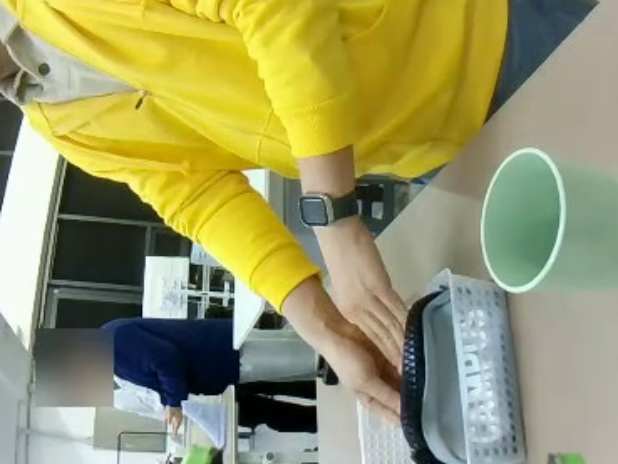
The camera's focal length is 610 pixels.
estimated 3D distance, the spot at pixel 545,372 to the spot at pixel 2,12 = 74 cm.
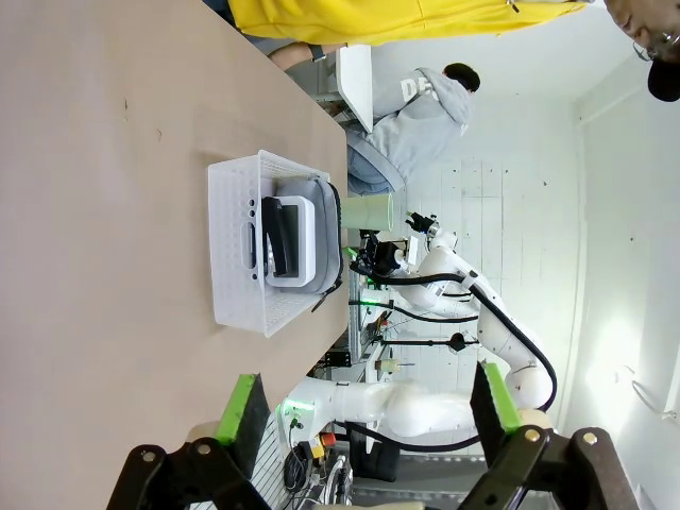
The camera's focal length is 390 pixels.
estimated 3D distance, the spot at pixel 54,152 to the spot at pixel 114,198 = 7 cm.
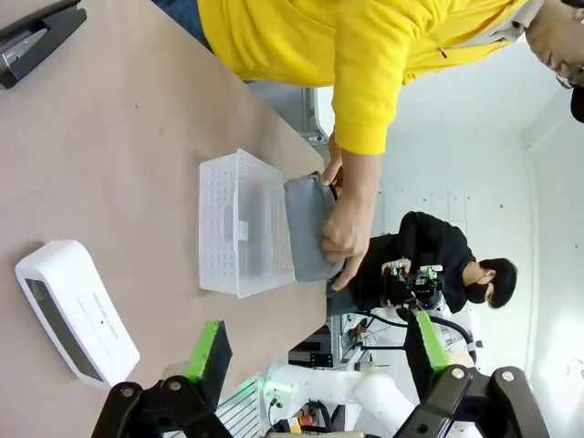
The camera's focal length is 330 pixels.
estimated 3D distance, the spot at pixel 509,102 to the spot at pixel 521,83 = 37 cm.
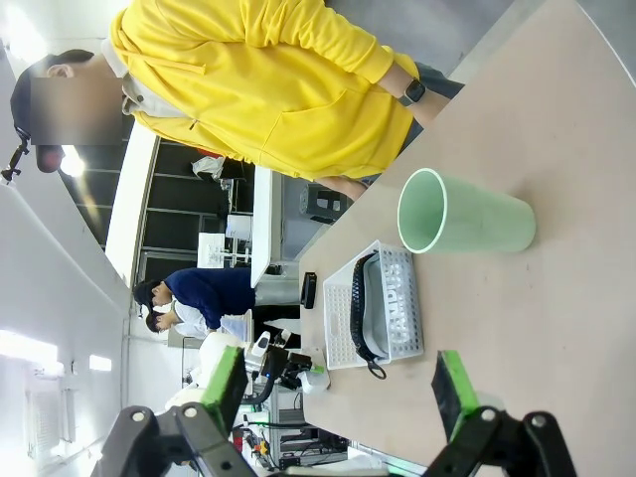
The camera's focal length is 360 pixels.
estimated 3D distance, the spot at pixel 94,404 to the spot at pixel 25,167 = 264 cm.
